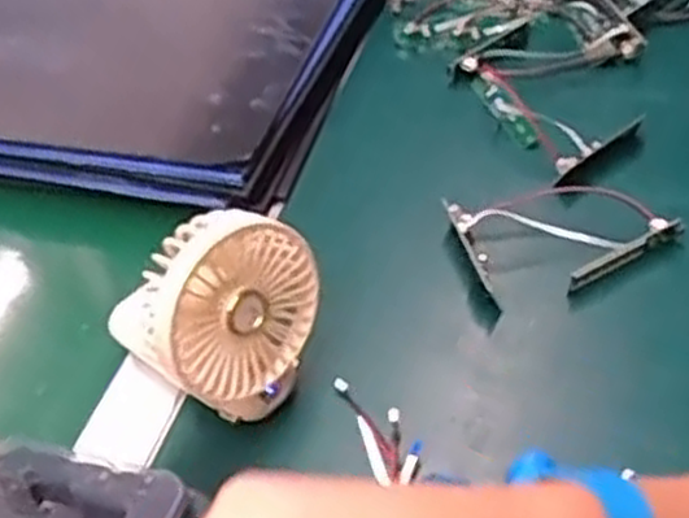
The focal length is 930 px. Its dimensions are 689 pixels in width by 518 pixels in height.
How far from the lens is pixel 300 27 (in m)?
0.677

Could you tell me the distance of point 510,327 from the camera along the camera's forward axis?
0.516 meters

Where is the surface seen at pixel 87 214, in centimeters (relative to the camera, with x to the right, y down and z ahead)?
(-15.9, -2.6, 60.9)

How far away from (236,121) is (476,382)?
235mm

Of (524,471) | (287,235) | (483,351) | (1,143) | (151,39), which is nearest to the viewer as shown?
(524,471)

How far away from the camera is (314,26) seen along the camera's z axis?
677 millimetres

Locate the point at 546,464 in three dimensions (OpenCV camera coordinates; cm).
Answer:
(6.0, 6.1, 26.8)

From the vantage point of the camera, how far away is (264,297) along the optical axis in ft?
1.471

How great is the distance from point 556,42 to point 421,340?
0.302 m

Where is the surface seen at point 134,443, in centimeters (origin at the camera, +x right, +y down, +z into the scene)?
(-10.6, 9.4, 48.1)

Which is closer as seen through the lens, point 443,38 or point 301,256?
point 301,256

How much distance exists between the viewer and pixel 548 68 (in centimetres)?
69.7

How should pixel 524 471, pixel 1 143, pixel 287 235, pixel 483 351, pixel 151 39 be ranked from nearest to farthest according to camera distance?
pixel 524 471 < pixel 287 235 < pixel 483 351 < pixel 1 143 < pixel 151 39

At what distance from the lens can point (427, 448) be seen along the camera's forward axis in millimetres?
460

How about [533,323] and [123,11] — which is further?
[123,11]

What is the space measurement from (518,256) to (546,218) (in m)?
0.030

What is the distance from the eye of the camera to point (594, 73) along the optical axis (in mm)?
691

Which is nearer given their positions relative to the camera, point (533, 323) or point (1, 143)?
point (533, 323)

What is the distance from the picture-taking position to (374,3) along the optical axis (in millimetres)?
743

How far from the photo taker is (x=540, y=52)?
2.310ft

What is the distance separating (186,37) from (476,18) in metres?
0.215

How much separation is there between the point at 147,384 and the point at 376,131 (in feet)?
0.908

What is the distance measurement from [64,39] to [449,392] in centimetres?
38.7
